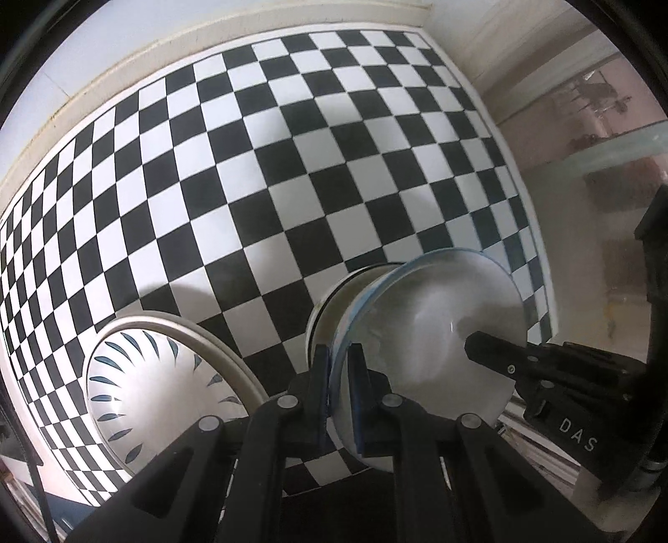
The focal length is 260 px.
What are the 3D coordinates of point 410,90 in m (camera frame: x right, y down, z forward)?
(0.092, -0.241, 0.239)

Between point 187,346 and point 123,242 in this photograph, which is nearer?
point 187,346

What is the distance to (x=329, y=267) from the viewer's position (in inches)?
8.80

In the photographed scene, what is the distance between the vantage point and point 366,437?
0.066 meters

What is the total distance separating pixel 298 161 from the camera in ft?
0.713

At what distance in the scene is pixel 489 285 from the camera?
0.124 m

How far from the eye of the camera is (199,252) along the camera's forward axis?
0.663ft

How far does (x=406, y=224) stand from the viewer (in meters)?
0.237

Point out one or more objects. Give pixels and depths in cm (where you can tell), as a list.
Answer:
- black-and-white checkered cloth (250, 166): 20.9 cm
- white wall ledge (125, 54)

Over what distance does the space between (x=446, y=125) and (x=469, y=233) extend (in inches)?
5.48

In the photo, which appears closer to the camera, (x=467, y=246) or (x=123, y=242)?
(x=123, y=242)

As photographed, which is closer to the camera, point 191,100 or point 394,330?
point 394,330

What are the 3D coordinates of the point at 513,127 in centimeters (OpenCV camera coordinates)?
(31.8, -28.4, 31.1)

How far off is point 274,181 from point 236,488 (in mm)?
225

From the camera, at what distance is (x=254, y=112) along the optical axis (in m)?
0.208

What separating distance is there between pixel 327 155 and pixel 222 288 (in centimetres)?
15.6

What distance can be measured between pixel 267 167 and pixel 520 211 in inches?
12.48

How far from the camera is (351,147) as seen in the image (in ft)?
0.743
